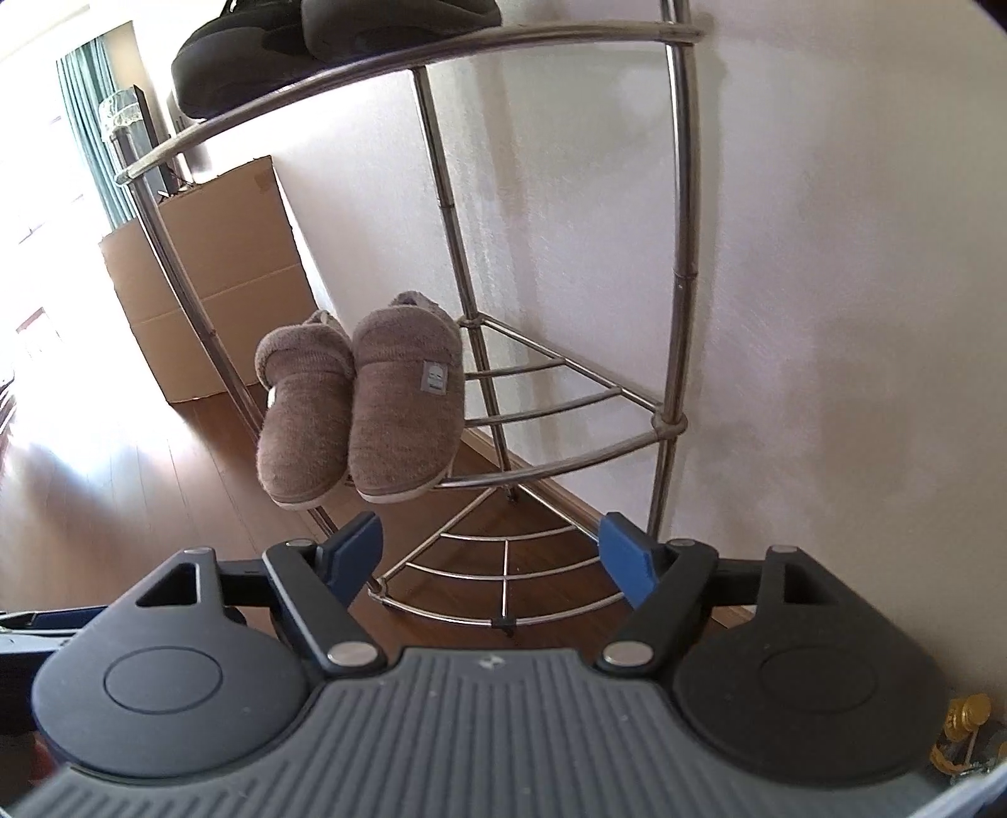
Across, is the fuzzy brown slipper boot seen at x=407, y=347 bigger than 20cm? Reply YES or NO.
NO
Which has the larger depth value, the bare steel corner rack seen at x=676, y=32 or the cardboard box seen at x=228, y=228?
cardboard box
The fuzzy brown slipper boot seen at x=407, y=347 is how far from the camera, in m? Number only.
0.458
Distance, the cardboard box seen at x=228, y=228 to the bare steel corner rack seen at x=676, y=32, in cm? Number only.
133.7
